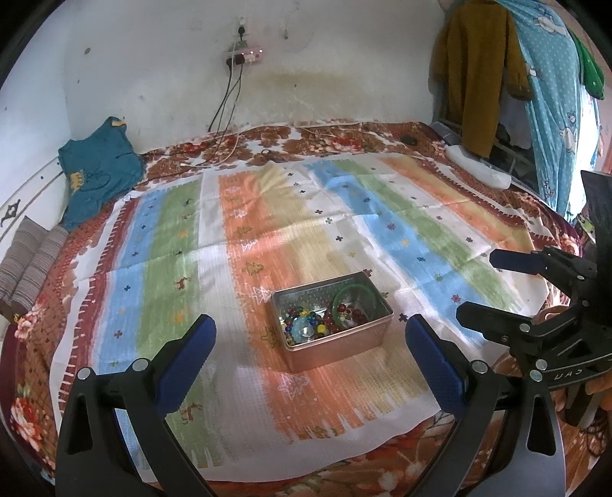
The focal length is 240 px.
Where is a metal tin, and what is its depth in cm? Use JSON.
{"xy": [317, 353], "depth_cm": 26.4}
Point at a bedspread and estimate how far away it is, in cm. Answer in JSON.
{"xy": [211, 240], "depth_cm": 48.7}
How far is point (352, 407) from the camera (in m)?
0.234
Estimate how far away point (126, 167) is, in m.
0.710
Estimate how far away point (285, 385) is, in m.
0.265
